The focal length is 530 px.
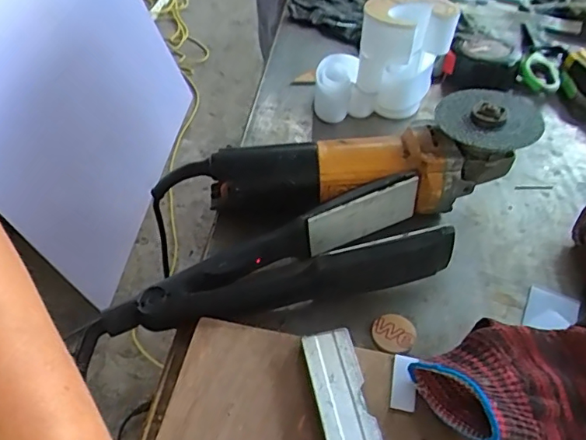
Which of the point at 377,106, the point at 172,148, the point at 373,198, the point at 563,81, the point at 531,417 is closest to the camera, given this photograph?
the point at 531,417

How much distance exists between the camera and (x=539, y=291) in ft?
1.459

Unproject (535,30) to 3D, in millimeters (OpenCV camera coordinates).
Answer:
(344, -269, 757)

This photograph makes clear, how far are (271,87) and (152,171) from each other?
98.4 centimetres

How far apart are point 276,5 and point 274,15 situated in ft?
0.130

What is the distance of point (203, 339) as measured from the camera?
384 millimetres

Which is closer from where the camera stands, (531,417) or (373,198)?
(531,417)

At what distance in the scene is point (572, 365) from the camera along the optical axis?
362 millimetres

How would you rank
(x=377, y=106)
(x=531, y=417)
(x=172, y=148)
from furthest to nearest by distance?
(x=172, y=148) → (x=377, y=106) → (x=531, y=417)

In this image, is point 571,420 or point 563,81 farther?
point 563,81

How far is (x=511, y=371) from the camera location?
1.183ft

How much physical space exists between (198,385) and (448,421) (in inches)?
6.53

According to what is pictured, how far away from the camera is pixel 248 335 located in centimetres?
38.7

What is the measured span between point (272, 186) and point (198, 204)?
112.2 centimetres

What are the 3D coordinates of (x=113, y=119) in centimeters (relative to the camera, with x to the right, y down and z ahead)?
(-50.8, -28.5, 150.8)

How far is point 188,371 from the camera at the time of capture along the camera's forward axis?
36.6 centimetres

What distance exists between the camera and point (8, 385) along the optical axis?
0.200 metres

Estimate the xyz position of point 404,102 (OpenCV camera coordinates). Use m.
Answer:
(0.115, -0.122, 0.550)

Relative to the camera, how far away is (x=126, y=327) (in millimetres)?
400

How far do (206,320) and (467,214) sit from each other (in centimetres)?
27.1

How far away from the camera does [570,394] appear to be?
354mm

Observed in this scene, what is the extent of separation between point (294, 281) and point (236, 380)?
0.277 feet

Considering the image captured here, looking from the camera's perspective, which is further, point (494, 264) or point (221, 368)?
point (494, 264)
